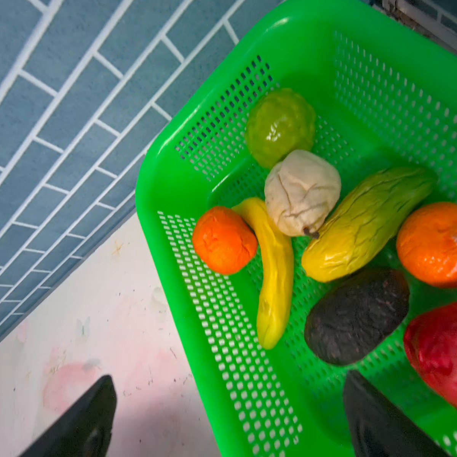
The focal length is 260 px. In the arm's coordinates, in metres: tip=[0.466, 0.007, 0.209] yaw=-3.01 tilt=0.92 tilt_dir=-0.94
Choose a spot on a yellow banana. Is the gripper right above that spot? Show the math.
Yellow banana: at (276, 250)
Spot straight below the gripper: (316, 351)
Error right in the image ≈ -0.033 m
Error up in the image ≈ 0.087 m
Image right, in the arm's axes = (cos(yaw), sin(yaw)) = (cos(-3.01), sin(-3.01)) = (-0.991, -0.131)
Image up, in the arm's axes = (-sin(yaw), cos(yaw)) = (0.131, -0.991)
Move = error right * image right + error up * image up = -0.033 * (-0.991, -0.131) + 0.087 * (0.131, -0.991) = (0.044, -0.082) m
Goal = tip + move = (0.466, 0.007) + (0.044, -0.082) = (0.510, -0.075) m
Length of the move = sqrt(0.044^2 + (-0.082)^2) = 0.093 m
Lined up (within 0.02 m)? 0.093 >= 0.02, so no
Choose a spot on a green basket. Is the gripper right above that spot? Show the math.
Green basket: at (403, 103)
Spot straight below the gripper: (316, 351)
Error right in the image ≈ 0.090 m
Error up in the image ≈ 0.177 m
Image right, in the arm's axes = (cos(yaw), sin(yaw)) = (cos(-3.01), sin(-3.01)) = (-0.991, -0.131)
Image up, in the arm's axes = (-sin(yaw), cos(yaw)) = (0.131, -0.991)
Move = error right * image right + error up * image up = 0.090 * (-0.991, -0.131) + 0.177 * (0.131, -0.991) = (-0.066, -0.187) m
Goal = tip + move = (0.466, 0.007) + (-0.066, -0.187) = (0.400, -0.180) m
Length of the move = sqrt((-0.066)^2 + (-0.187)^2) = 0.198 m
Lined up (within 0.02 m)? 0.198 >= 0.02, so no
